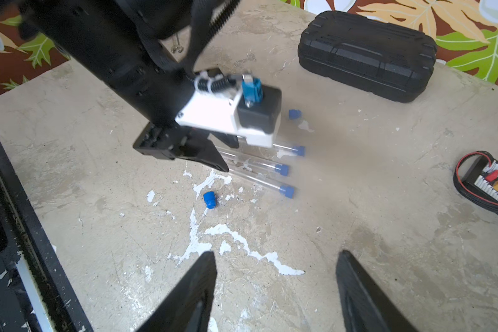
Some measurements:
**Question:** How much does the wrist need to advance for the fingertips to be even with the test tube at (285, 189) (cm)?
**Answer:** Along the gripper's pointing direction, the test tube at (285, 189) lies ahead of the fingertips by 19.4 cm.

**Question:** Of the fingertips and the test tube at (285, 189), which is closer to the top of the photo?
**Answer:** The test tube at (285, 189) is closer to the top edge than the fingertips.

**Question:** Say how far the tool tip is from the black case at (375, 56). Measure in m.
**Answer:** The separation between the fingertips and the black case at (375, 56) measures 0.391 m.

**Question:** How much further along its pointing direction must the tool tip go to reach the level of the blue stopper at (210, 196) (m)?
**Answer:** To be level with the blue stopper at (210, 196), the gripper must still advance 0.181 m.

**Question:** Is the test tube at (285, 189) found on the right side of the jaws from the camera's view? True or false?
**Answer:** true

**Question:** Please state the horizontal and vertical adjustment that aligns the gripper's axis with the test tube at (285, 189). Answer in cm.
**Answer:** The alignment correction needed for the test tube at (285, 189) in the gripper's own frame is 1.4 cm to the right and 11.4 cm down.

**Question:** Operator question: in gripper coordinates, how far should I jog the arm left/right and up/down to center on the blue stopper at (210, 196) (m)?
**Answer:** The in-plane displacement from the gripper axis to the blue stopper at (210, 196) amounts to 0.097 m to the left and 0.116 m down.

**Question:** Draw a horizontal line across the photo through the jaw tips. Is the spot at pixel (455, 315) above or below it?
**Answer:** The spot at pixel (455, 315) appears below the jaw tips in the photo.

